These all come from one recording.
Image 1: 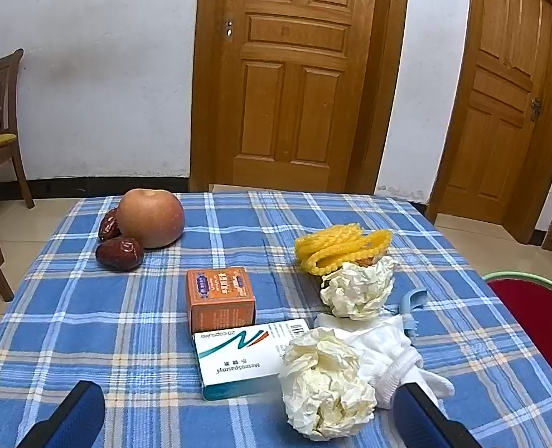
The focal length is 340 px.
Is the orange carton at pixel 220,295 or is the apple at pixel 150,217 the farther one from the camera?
The apple.
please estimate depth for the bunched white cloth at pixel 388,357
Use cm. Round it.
Approximately 22 centimetres.
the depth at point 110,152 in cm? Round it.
Approximately 166 centimetres.
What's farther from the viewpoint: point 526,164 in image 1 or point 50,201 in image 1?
Point 526,164 in image 1.
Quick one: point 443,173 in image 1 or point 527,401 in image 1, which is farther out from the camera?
Point 443,173 in image 1.
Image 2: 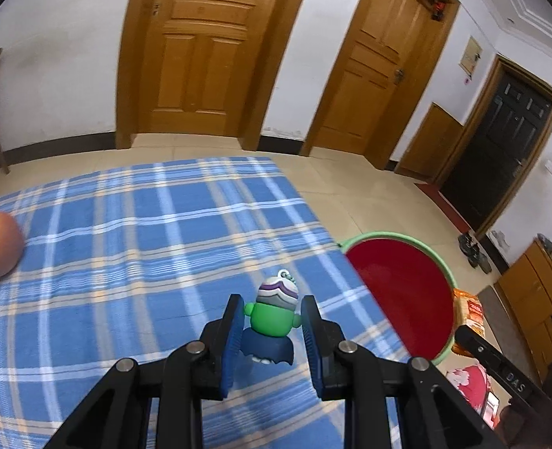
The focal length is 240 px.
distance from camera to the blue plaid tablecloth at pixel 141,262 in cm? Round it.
Approximately 20 centimetres.
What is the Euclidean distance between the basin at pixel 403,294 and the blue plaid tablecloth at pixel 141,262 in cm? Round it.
Approximately 46 centimetres.
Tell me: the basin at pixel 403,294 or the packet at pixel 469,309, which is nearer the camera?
The packet.
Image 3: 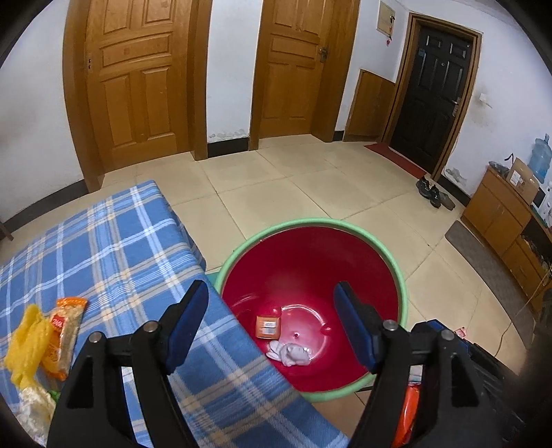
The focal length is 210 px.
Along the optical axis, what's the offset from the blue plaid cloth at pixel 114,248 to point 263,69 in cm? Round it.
Approximately 103 centimetres.
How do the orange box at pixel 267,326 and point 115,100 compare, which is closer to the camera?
The orange box at pixel 267,326.
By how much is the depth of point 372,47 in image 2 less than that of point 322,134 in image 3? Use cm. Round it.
61 centimetres.
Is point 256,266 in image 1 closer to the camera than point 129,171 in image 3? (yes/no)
Yes.
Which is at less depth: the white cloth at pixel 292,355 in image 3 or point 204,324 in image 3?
Point 204,324 in image 3.
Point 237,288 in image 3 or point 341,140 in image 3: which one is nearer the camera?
Point 237,288 in image 3.
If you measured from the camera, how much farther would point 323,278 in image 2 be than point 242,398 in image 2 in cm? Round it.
Approximately 11 centimetres.
